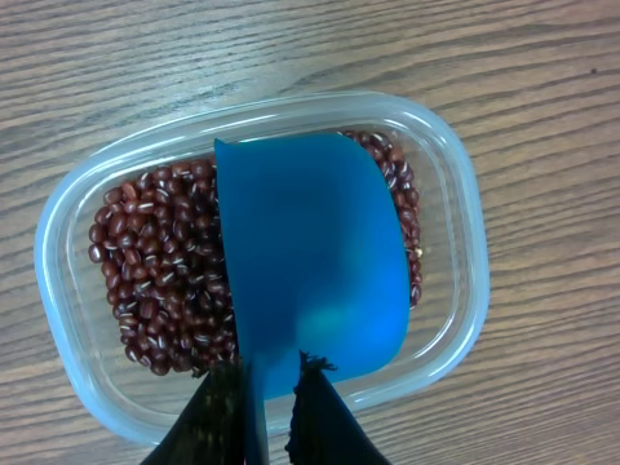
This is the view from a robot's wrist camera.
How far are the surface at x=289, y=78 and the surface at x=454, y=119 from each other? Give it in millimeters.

Around 89 millimeters.

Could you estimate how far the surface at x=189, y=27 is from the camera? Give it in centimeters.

Looks like 19.6 centimeters.

